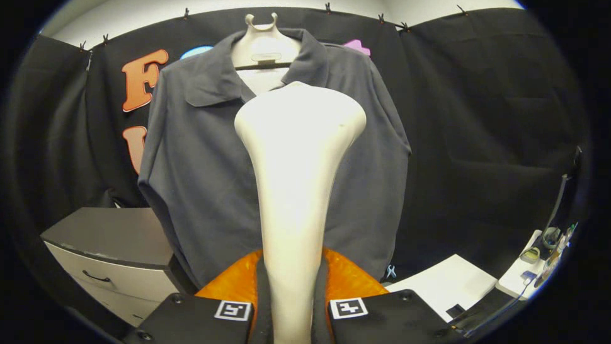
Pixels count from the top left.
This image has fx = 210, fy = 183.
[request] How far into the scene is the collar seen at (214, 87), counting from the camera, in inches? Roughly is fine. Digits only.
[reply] 10
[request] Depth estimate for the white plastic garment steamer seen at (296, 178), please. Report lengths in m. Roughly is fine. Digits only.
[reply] 0.12
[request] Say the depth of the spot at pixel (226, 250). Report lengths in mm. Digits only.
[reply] 301
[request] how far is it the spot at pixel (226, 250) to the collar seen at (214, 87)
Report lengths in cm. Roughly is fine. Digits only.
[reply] 30
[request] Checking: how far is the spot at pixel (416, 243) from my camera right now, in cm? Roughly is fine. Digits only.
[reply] 119
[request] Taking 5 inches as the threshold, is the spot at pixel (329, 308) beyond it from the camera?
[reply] No
